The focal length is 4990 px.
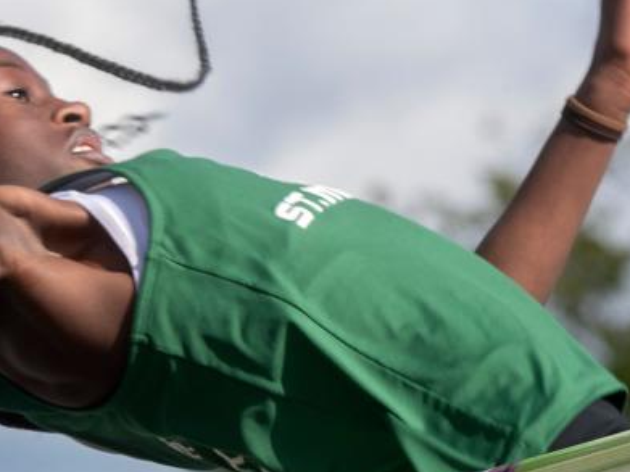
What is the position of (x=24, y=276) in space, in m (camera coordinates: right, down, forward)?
(-0.31, 0.04, 5.26)

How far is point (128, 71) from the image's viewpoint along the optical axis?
685 cm

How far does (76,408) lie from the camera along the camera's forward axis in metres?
5.65

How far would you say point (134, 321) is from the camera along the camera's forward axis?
213 inches

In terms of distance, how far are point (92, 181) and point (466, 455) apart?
637mm

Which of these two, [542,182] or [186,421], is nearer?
[186,421]

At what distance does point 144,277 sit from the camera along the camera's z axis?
17.8ft

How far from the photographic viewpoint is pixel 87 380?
18.1 ft

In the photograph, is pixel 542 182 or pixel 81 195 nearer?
pixel 81 195

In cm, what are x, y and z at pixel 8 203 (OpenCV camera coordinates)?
(-33, -3, 539)

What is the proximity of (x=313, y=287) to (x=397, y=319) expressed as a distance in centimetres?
10

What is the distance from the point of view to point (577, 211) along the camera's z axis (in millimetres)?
6810

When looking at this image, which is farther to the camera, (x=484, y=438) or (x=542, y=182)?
(x=542, y=182)

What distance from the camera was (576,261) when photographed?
104ft

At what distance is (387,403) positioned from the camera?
5339 millimetres

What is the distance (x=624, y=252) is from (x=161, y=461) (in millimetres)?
25515

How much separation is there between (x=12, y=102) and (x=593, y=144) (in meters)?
0.99

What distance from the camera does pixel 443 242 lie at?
18.9ft

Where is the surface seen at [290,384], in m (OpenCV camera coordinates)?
(-0.03, 0.16, 5.40)

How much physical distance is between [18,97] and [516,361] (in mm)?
1126

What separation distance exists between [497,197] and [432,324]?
27.1 meters
